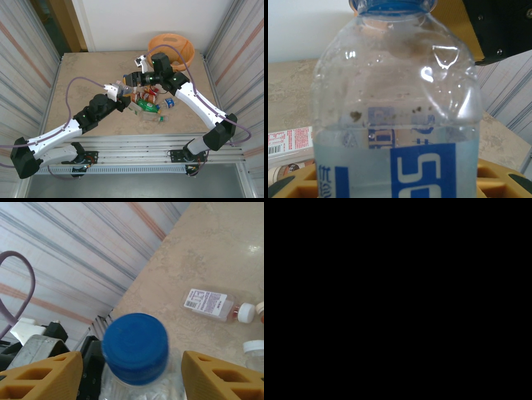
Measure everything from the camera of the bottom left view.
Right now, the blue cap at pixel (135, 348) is 0.6 cm from the gripper tips.
